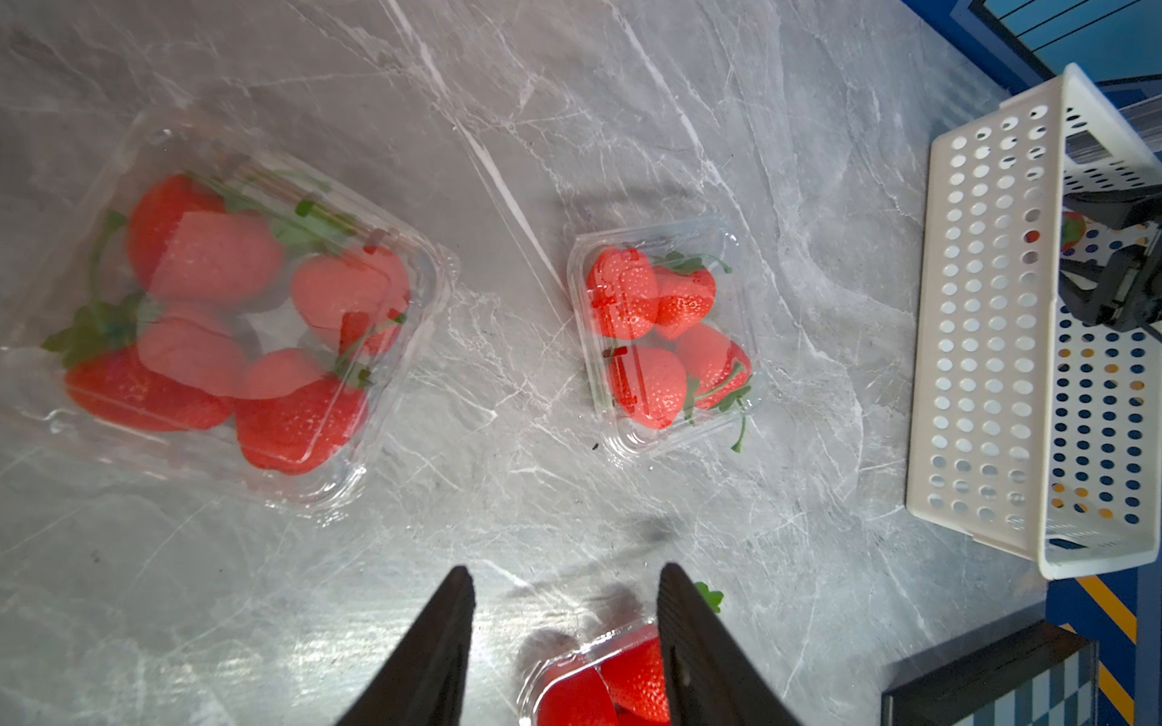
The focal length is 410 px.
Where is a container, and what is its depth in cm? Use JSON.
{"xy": [219, 261], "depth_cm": 12.6}
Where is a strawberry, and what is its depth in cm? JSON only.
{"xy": [619, 283], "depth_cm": 18.8}
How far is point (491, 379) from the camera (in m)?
0.20
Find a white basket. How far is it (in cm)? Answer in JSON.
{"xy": [1002, 482], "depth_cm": 28.0}
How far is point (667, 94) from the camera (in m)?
0.25
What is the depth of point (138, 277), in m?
0.12
